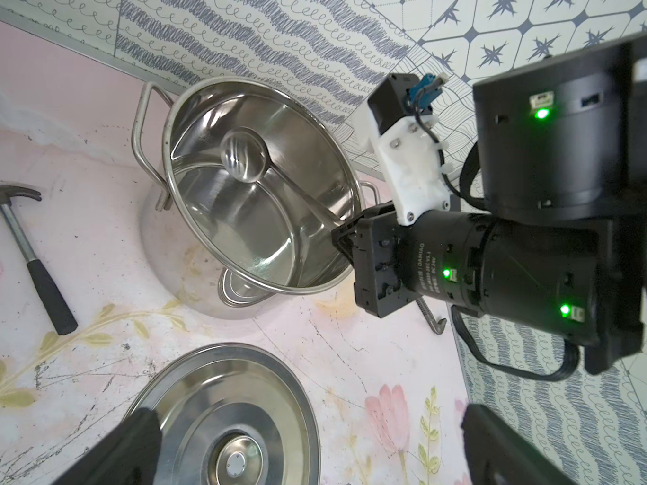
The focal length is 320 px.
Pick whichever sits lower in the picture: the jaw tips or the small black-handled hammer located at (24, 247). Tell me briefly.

In the picture, the jaw tips appear lower than the small black-handled hammer located at (24, 247).

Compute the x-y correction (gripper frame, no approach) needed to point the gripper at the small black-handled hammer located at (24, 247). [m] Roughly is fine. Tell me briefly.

It's 0.30 m left and 0.07 m down.

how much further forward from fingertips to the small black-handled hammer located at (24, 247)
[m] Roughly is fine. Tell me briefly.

0.24 m in the pointing direction.

